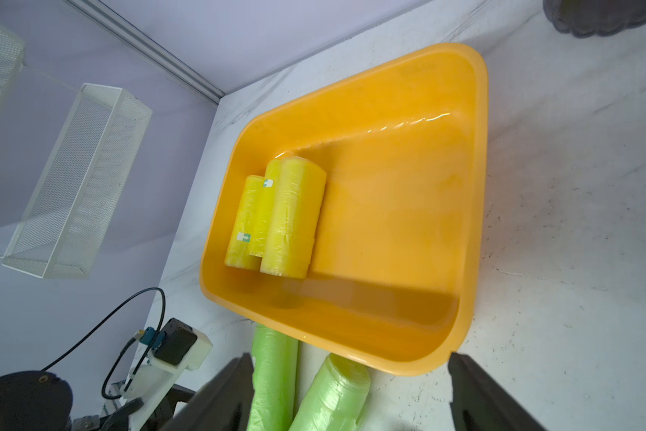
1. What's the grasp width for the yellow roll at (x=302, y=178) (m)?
Approximately 0.056 m
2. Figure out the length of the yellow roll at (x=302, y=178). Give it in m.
Approximately 0.132 m
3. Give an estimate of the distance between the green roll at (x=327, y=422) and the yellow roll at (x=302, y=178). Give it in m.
Approximately 0.231 m
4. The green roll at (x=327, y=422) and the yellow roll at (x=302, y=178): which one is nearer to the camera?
The green roll
